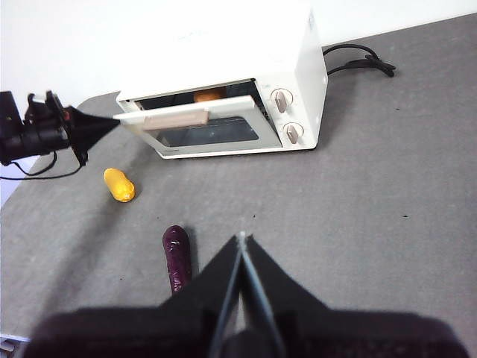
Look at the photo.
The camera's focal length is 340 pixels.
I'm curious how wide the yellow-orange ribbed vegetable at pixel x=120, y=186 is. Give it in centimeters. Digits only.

4.5

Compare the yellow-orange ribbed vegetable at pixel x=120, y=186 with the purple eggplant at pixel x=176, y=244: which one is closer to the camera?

purple eggplant

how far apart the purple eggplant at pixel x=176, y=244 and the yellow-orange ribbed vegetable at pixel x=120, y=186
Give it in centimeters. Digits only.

24.2

